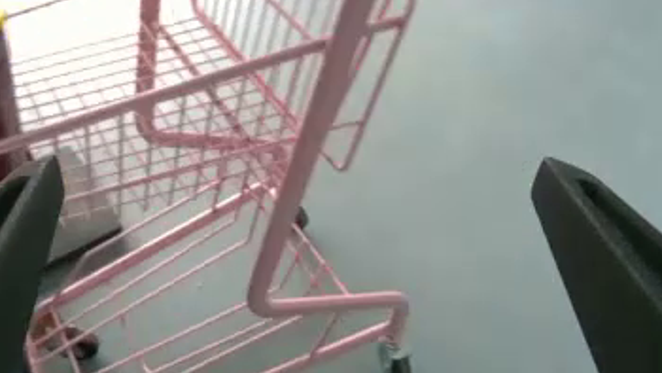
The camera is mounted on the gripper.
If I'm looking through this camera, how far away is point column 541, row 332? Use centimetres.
about 123.0cm
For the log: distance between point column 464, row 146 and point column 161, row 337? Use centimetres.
about 84.8cm
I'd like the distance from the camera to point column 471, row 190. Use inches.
about 57.4in
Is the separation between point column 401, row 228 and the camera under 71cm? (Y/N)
N
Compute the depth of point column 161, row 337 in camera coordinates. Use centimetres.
about 111.2cm
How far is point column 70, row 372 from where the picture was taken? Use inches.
about 40.5in
